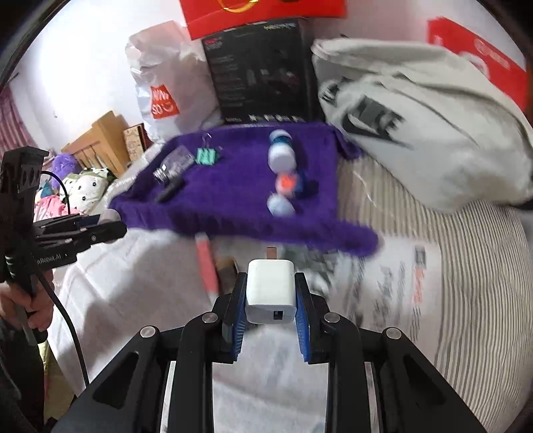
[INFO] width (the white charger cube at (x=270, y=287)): 2.5 centimetres
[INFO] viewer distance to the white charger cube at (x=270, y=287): 10.1 centimetres
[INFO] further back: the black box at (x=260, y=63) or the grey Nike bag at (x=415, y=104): the black box
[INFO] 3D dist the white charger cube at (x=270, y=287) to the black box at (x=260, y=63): 39.5 centimetres
